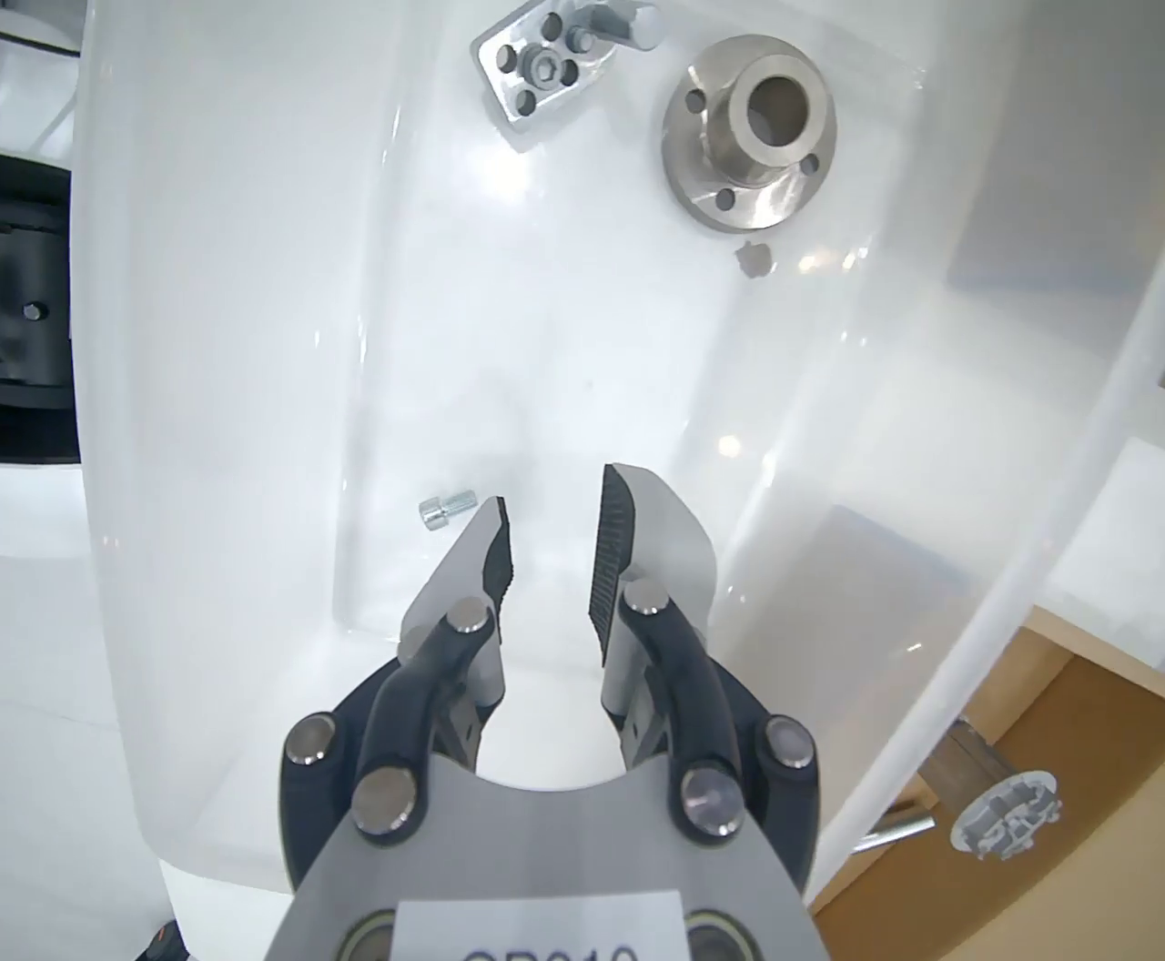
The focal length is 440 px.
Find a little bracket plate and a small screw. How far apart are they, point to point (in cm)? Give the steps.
Little bracket plate: pixel (539, 67), depth ≈ 12.2 cm
Small screw: pixel (448, 509), depth ≈ 18.2 cm
Offset across the image ≈ 14.2 cm
Depth offset = 18.2 - 12.2 = 6.0 cm
Total distance = √(offset across the image² + depth offset²) = √(14.2² + 6.0²) = 15.4 cm
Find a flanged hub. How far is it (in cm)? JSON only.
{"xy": [749, 154], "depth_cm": 12.3}
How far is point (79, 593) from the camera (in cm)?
18.5
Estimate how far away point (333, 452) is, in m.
0.171
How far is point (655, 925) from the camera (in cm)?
4.5
